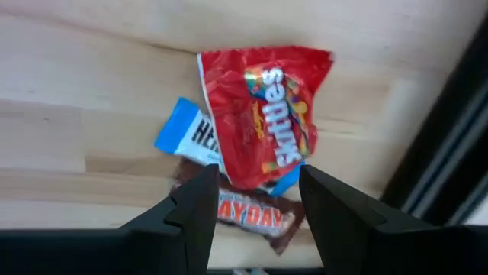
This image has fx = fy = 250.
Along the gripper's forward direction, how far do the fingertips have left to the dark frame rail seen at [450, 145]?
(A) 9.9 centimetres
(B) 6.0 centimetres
(B) 6.0 centimetres
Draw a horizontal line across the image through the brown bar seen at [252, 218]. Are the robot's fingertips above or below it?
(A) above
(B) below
(A) above
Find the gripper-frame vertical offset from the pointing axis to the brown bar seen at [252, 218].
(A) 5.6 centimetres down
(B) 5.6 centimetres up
(A) 5.6 centimetres down
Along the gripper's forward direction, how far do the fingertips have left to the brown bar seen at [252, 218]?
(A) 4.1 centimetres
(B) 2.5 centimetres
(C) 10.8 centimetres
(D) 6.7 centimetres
(A) 4.1 centimetres
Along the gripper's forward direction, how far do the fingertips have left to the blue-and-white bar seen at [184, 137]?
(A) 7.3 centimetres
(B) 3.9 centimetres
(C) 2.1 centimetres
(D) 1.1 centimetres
(B) 3.9 centimetres
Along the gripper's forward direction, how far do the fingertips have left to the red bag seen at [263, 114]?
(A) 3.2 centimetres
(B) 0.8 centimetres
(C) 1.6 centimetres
(A) 3.2 centimetres
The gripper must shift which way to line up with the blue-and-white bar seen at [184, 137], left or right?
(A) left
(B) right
(A) left
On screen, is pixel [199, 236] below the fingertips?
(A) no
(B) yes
(B) yes
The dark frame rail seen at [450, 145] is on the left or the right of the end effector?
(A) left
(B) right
(B) right
